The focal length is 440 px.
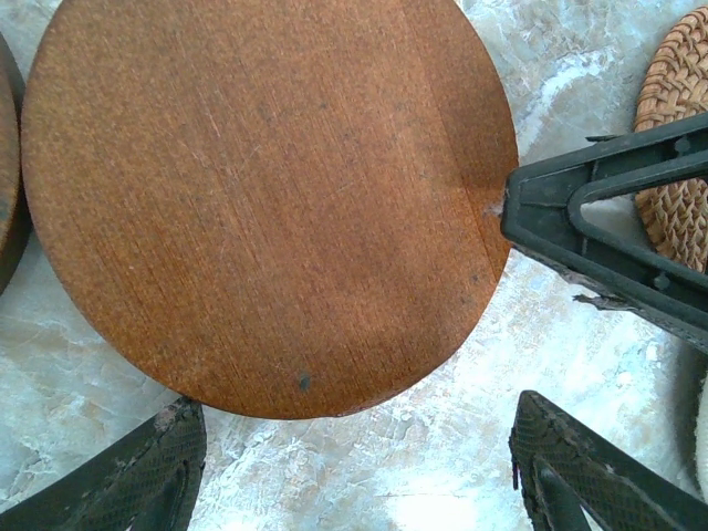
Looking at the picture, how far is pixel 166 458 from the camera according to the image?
3.07 inches

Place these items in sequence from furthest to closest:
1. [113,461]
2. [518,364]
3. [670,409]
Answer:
[670,409] → [518,364] → [113,461]

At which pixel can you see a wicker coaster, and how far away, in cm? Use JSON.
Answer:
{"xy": [677, 86], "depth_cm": 14.3}

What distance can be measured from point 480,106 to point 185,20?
70 mm

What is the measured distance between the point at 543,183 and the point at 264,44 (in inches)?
2.52

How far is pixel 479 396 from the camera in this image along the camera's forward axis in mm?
127

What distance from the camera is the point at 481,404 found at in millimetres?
127

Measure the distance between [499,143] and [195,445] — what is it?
101mm

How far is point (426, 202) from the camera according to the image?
0.10 metres

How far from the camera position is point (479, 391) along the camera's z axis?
0.415 ft

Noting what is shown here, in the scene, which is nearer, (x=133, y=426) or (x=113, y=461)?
(x=113, y=461)

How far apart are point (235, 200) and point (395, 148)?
39 mm

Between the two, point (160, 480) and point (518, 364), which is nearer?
point (160, 480)

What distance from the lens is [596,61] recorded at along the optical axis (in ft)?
0.45

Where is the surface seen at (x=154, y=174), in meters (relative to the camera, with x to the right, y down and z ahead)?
(-0.038, -0.018, 0.082)

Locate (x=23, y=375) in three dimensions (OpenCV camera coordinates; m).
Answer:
(-0.066, 0.022, 0.086)

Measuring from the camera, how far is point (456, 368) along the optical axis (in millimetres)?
123

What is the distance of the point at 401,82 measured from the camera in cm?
10.0

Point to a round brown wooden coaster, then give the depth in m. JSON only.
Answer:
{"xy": [267, 199], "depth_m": 0.090}
